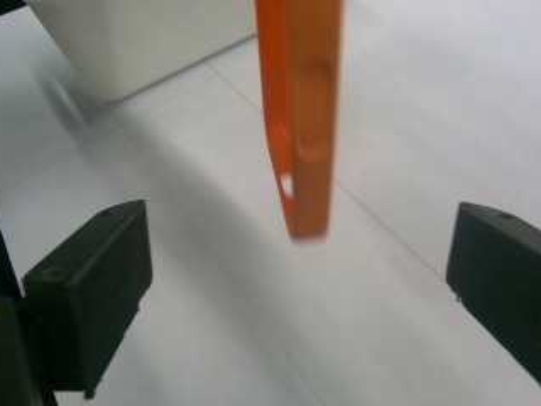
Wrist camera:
How much distance separates the camera from the surface at column 264, row 239?
A. 13.0 centimeters B. 22.7 centimeters
Answer: B.
How far away does the surface at column 296, row 274 sit from the point where this was shot?
A. 4.9 centimeters B. 21.3 centimeters C. 2.3 centimeters D. 10.2 centimeters
Answer: B.
Report the point-to-point distance between the surface at column 283, row 266 and the surface at column 230, row 295.
A. 3.4 centimeters B. 1.6 centimeters C. 7.4 centimeters
Answer: A.
What's the depth to the surface at column 100, row 276?
A. 4.6 centimeters B. 7.3 centimeters C. 2.9 centimeters D. 11.5 centimeters
Answer: B.
depth from camera for the surface at column 531, row 146
A. 24.6 centimeters B. 39.8 centimeters
Answer: A.
If you measured straight from the surface at column 531, row 146 to the surface at column 264, row 239 with a ruler, what would you get?
A. 7.7 centimeters B. 18.9 centimeters C. 12.1 centimeters
Answer: B.
How far away does the surface at column 230, row 295 sit from the point where this was shot?
A. 43.3 centimeters B. 10.2 centimeters C. 21.0 centimeters D. 5.0 centimeters
Answer: C.
